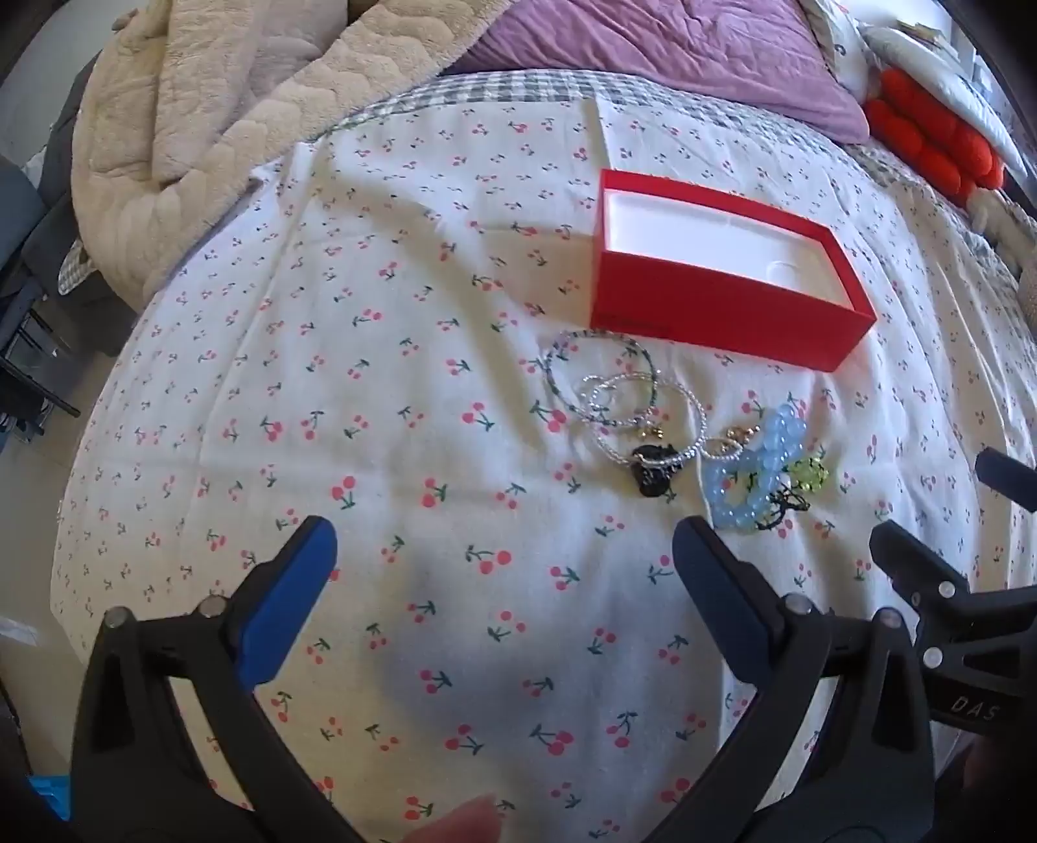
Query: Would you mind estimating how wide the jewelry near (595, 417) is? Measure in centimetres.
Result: It measures about 6.1cm.
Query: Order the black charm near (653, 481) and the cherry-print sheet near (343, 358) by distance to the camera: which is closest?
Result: That would be the black charm.
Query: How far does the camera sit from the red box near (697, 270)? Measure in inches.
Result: I'd estimate 6.5in.
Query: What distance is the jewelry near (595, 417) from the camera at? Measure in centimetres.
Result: It's roughly 19.0cm from the lens.
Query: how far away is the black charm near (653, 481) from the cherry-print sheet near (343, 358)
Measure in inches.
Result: Roughly 7.1in.
